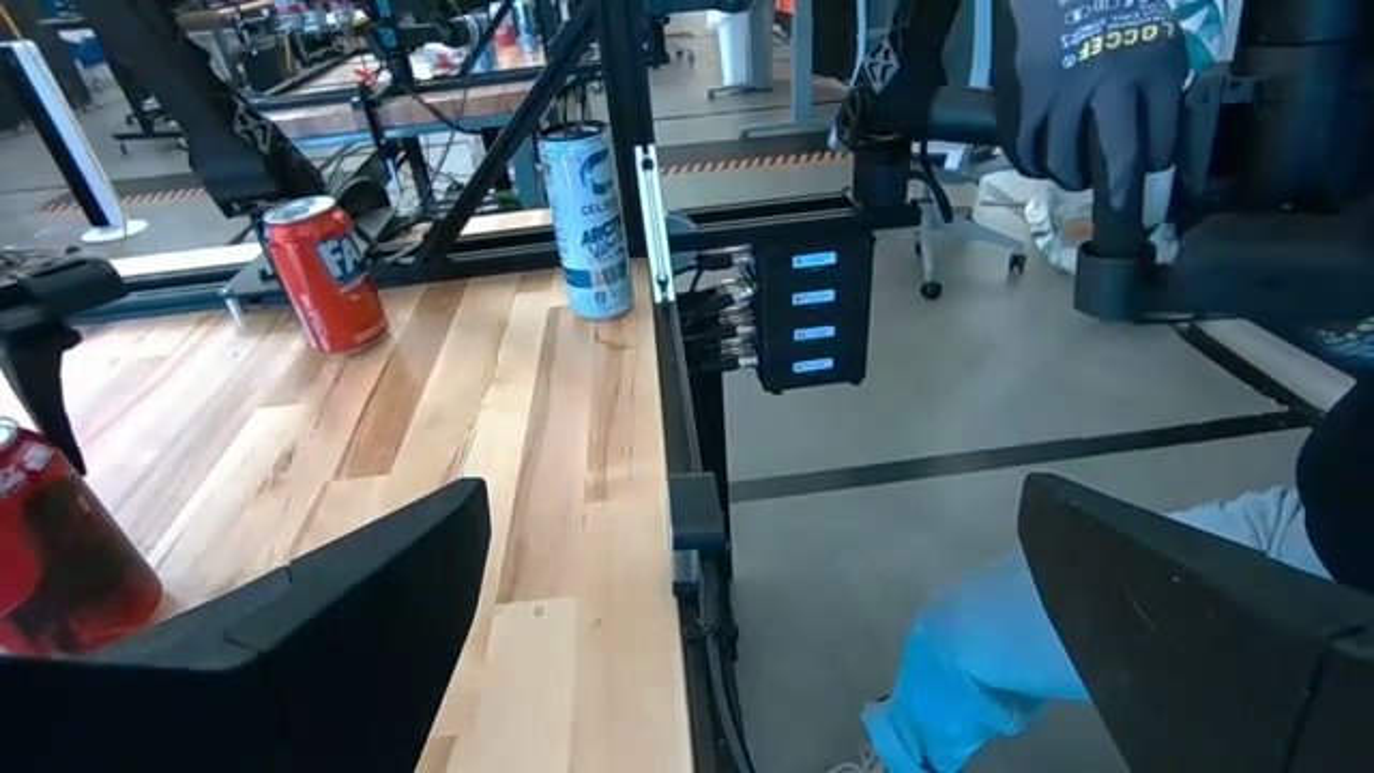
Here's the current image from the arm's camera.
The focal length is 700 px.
How wide does the red can at [312, 239] measure? Measure in cm. Digits only. -> 6.5
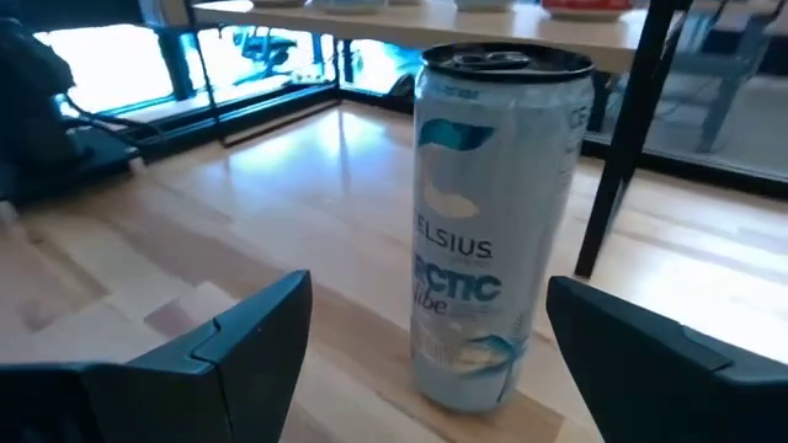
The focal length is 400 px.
How wide does the silver can at [505, 92] measure? Measure in cm. Digits only. -> 5.0
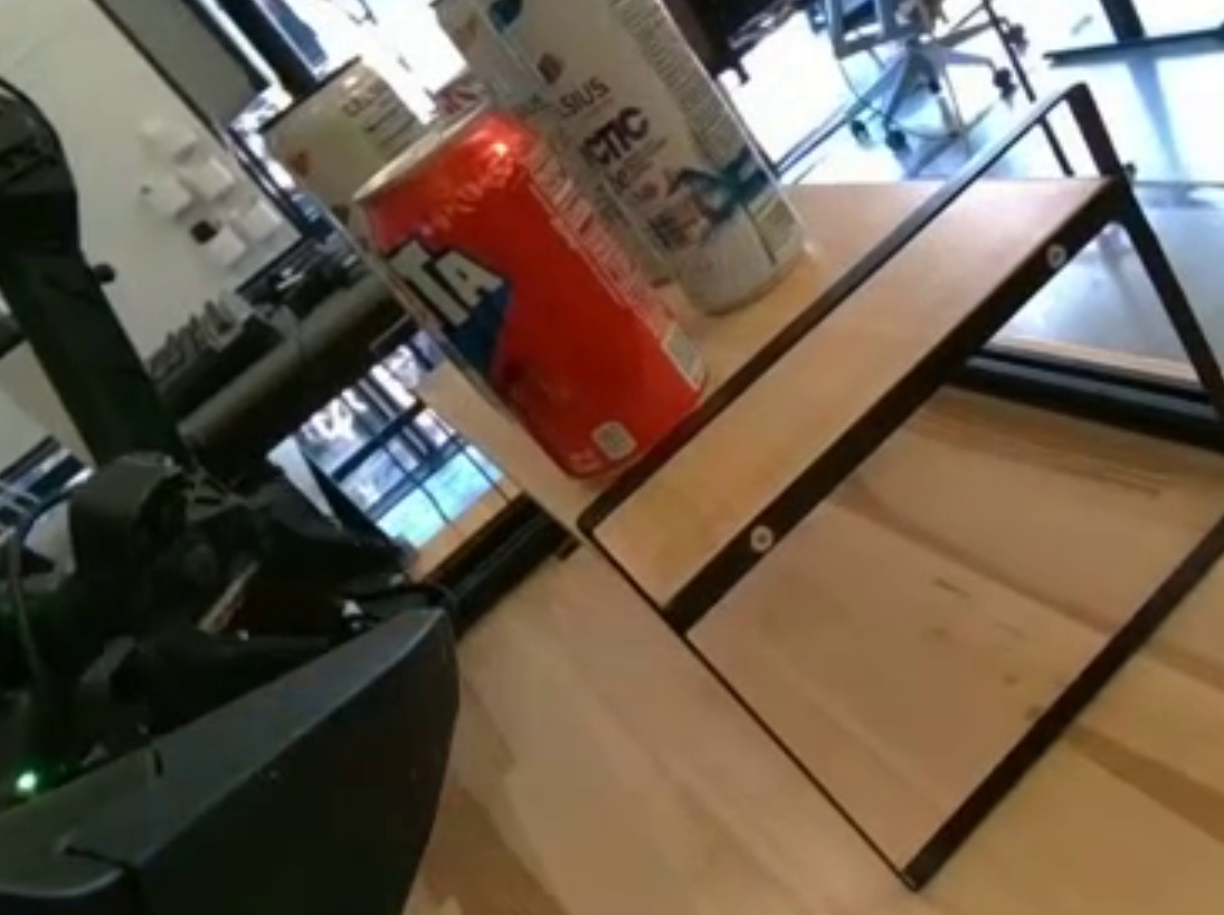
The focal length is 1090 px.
How wide does the red canned beverage at [514, 276] measure? Measure in cm. Digits only. -> 6.6
